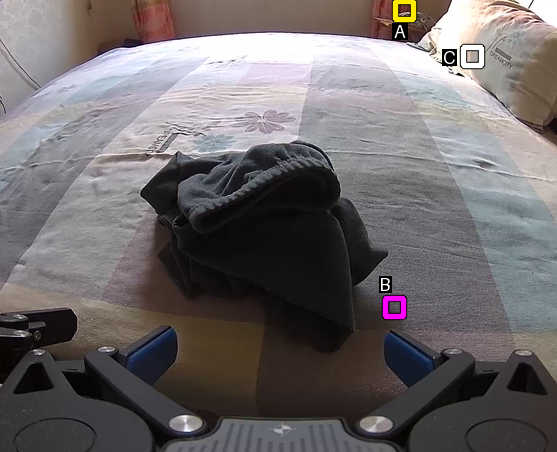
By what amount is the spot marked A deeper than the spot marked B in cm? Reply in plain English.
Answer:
The front-to-back separation from the spot marked B back to the spot marked A is 163.1 cm.
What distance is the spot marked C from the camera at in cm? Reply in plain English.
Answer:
Along the camera's viewing axis, the spot marked C is 80.0 cm out.
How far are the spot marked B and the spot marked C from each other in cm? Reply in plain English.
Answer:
A straight line from the spot marked B to the spot marked C would be 96.9 cm long.
